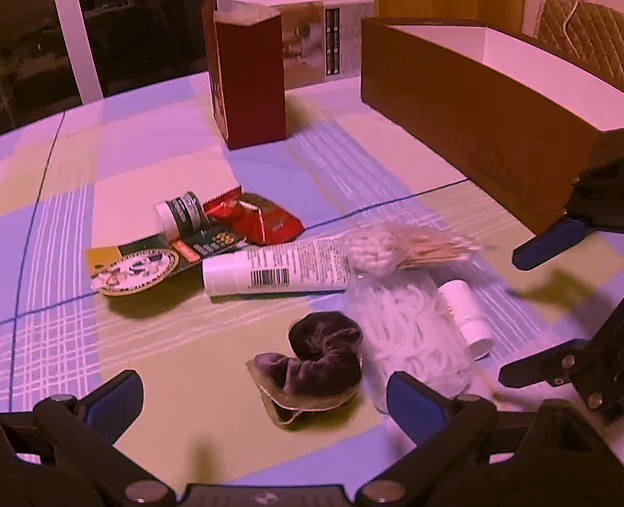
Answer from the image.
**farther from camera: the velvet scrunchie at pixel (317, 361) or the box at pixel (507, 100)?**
The box.

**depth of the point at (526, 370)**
17.9 centimetres.

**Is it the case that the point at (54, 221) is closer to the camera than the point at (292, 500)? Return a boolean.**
False

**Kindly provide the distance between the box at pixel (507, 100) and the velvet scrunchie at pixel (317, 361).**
27.2 centimetres.

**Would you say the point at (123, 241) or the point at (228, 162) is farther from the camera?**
The point at (228, 162).

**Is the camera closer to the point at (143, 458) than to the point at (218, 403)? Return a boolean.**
True

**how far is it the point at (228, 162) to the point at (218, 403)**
26.6 centimetres.

